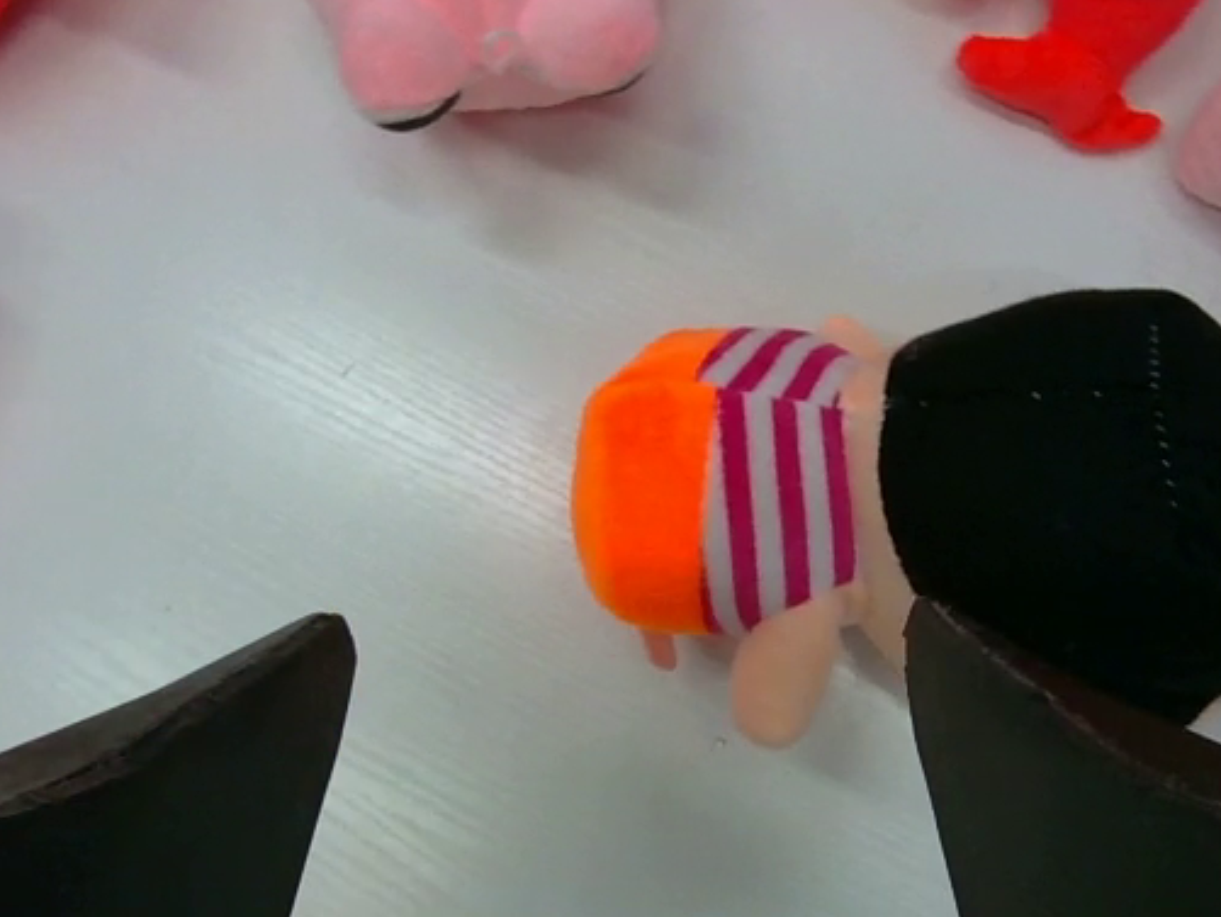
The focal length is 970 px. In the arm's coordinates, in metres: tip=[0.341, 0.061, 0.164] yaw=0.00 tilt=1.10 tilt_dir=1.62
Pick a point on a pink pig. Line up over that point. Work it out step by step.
Pink pig: at (446, 10)
Spot straight below the gripper: (688, 675)
Gap right in the picture ~ -0.056 m
Gap up in the picture ~ 0.170 m
Picture right, in the arm's axes = (cos(yaw), sin(yaw)) = (cos(0.00), sin(0.00)) = (1.000, 0.000)
Picture up, in the arm's axes = (-sin(yaw), cos(yaw)) = (0.000, 1.000)
Move = gap right * picture right + gap up * picture up = -0.056 * (1.000, 0.000) + 0.170 * (0.000, 1.000) = (-0.056, 0.170) m
Goal = tip + move = (0.341, 0.061) + (-0.056, 0.170) = (0.285, 0.231) m
Length of the move = sqrt((-0.056)**2 + 0.170**2) = 0.179 m
Lined up to begin with (within 0.02 m)? 0.179 >= 0.02, so no
